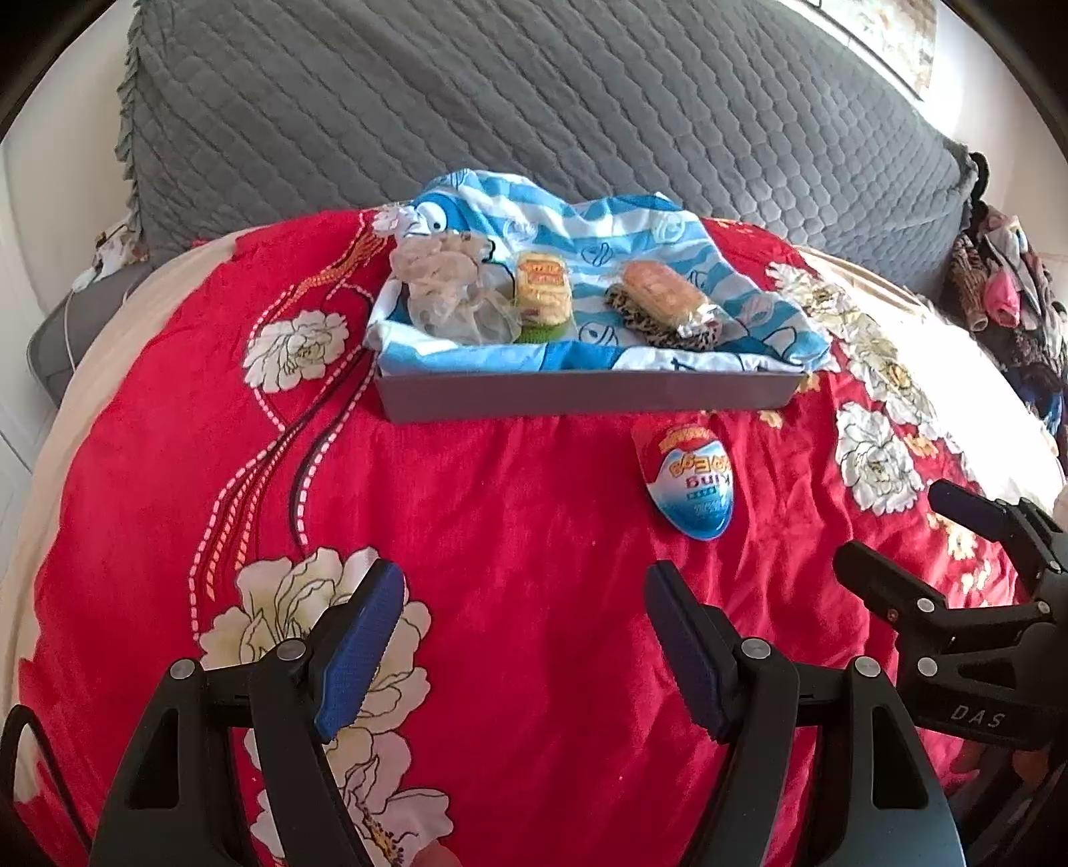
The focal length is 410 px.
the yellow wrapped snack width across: 0.039 meters
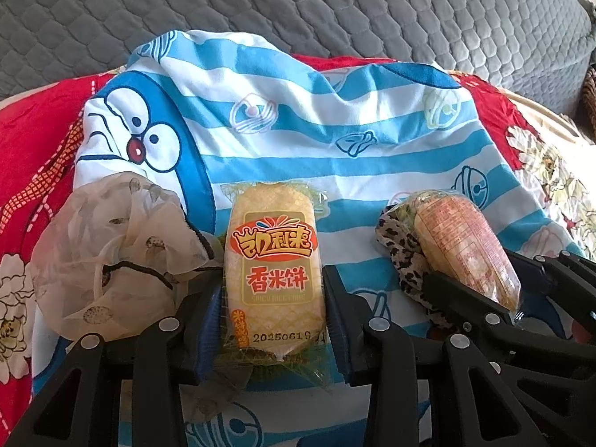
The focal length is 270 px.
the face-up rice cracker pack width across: 0.038 meters
